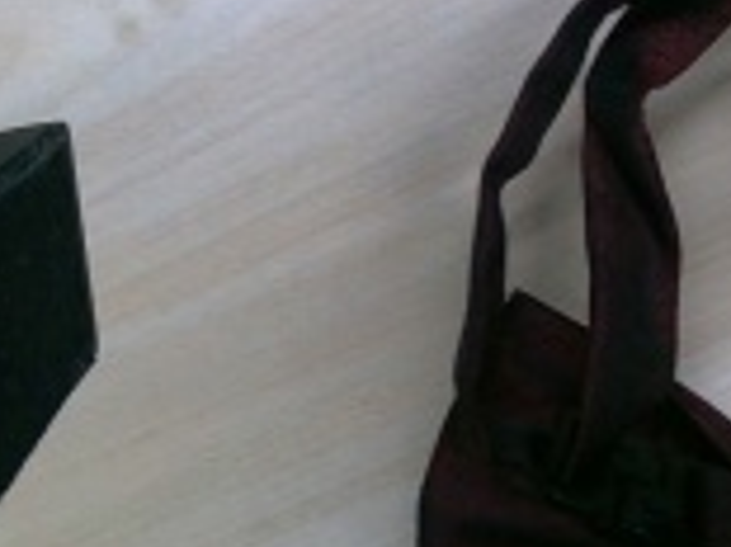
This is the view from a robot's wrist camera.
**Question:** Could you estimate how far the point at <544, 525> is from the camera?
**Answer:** 15.5cm

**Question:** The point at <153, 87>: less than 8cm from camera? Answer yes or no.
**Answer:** no

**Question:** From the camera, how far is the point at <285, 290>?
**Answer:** 16.5cm

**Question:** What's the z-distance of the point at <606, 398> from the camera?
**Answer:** 14.8cm

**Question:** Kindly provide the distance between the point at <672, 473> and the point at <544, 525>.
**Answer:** 2.1cm

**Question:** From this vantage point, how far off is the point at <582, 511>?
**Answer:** 15.1cm

